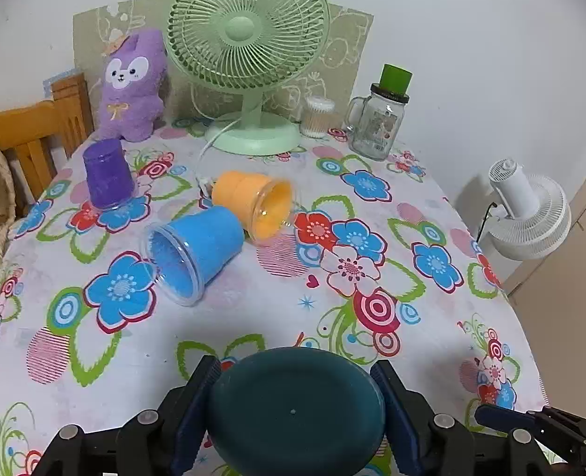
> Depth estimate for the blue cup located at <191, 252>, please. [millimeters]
about 211 millimeters
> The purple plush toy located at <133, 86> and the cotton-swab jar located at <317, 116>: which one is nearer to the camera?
the purple plush toy
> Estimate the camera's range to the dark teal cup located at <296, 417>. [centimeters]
about 7.7 centimeters
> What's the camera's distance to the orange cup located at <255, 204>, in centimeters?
about 27.8 centimeters
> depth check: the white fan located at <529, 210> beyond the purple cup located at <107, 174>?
yes
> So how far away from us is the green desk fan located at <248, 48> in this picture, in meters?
about 0.306 meters
